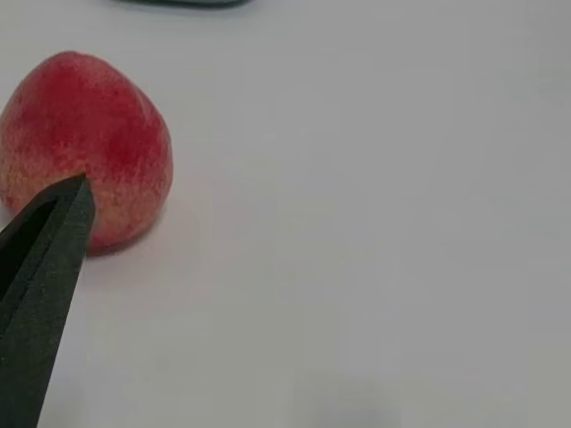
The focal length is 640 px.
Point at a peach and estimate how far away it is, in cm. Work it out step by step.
Pixel: (80, 121)
Opposite edges: (5, 107), (167, 194)
Size in pixels = √((167 - 5)² + (194 - 107)²) = 184 px
True size ≈ 6.9 cm
Distance = focal length · true size / size in pixels = 640 · 6.9 / 184 = 24.0 cm
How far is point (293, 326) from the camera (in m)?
0.25
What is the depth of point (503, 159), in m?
0.36
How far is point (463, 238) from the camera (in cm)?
30.5
